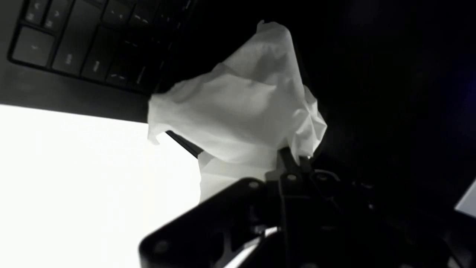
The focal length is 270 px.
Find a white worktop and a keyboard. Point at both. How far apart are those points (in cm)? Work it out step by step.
White worktop: at (86, 185), depth ≈ 23.5 cm
Keyboard: at (86, 48), depth ≈ 17.7 cm
Offset across the image ≈ 10.5 cm
Depth offset = 23.5 − 17.7 = 5.8 cm
Distance = √(offset across the image² + depth offset²) = √(10.5² + 5.8²) = 12.0 cm
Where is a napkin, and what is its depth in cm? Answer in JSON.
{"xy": [238, 112], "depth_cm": 16.7}
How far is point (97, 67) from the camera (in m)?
0.188
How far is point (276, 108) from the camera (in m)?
0.165
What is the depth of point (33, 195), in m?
0.206
